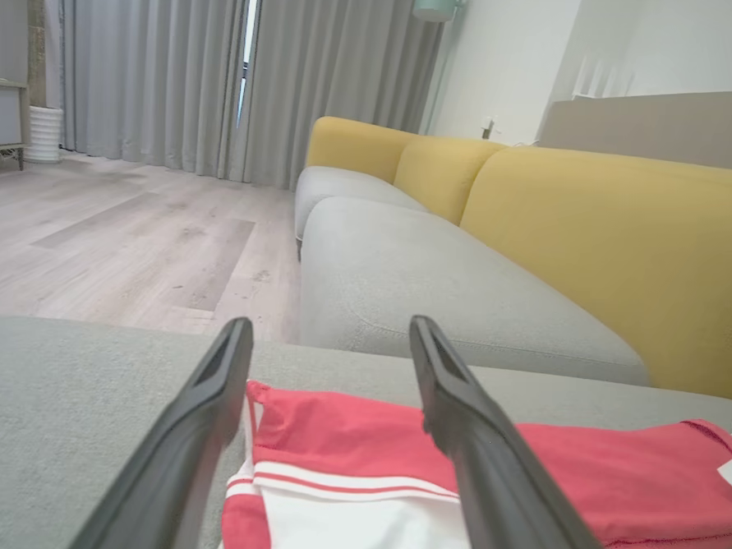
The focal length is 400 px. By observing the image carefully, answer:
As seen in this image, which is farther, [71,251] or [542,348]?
[71,251]

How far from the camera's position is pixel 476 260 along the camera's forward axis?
0.976 m

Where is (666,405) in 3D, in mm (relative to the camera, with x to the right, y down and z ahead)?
(352, 154, 484)

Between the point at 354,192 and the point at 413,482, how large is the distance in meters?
1.611

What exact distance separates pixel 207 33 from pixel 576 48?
8.689ft

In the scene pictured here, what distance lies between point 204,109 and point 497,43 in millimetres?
2220

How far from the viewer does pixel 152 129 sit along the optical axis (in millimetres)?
3216

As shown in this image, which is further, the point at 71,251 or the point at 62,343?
the point at 71,251

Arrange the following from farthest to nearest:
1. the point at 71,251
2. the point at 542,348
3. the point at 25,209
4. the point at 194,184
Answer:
the point at 194,184 → the point at 25,209 → the point at 71,251 → the point at 542,348

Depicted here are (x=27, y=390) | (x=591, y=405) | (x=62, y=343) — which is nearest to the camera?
(x=27, y=390)

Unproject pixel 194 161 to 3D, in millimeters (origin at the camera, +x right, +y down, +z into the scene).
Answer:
(-1467, -969, 3353)

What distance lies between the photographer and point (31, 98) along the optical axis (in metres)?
2.431

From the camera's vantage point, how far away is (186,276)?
4.516 ft

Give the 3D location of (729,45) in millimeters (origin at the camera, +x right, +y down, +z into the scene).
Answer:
(1161, -734, 1357)

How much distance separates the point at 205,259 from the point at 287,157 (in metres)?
2.127

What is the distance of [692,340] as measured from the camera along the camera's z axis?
2.334 ft

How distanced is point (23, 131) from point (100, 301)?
190.5 centimetres

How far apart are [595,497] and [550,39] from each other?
209.4cm

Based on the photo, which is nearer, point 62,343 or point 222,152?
point 62,343

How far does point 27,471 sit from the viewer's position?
19.7cm

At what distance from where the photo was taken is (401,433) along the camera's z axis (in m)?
0.248

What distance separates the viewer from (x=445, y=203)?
6.038 feet

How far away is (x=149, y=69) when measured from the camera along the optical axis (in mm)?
3073
